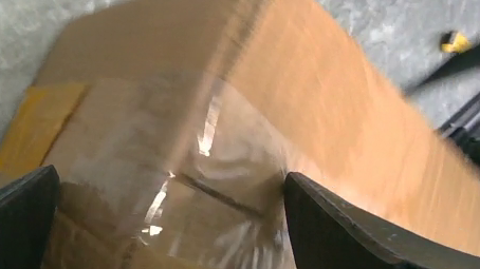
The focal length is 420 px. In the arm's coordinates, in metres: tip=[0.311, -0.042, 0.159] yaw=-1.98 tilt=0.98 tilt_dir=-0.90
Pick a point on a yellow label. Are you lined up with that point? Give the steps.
Yellow label: at (45, 108)
Where the gripper would land if lowered vertically: (170, 180)
Error right in the picture ≈ -0.017 m
Error up in the picture ≈ 0.025 m
Picture right, in the arm's axes = (cos(yaw), sin(yaw)) = (cos(-1.98), sin(-1.98)) = (-0.398, -0.917)
Picture up, in the arm's axes = (-sin(yaw), cos(yaw)) = (0.917, -0.398)
Move = error right * picture right + error up * picture up = -0.017 * (-0.398, -0.917) + 0.025 * (0.917, -0.398) = (0.030, 0.006) m
Goal = tip + move = (0.311, -0.042) + (0.030, 0.006) = (0.341, -0.036) m
Distance to move = sqrt(0.030^2 + 0.006^2) = 0.031 m
Lined up (within 0.02 m)? 0.031 >= 0.02, so no
